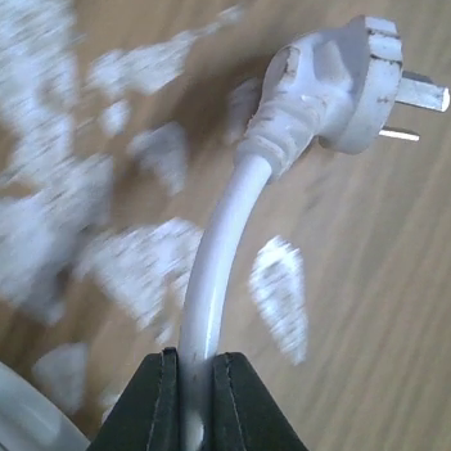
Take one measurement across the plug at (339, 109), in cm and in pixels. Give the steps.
True span ≈ 3.2 cm
Endpoints: (319, 31), (352, 154)
Apparent span = √((352 − 319)² + (154 − 31)²) = 127 px
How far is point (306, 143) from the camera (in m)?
0.113
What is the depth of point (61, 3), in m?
0.127
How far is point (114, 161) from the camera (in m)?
0.131
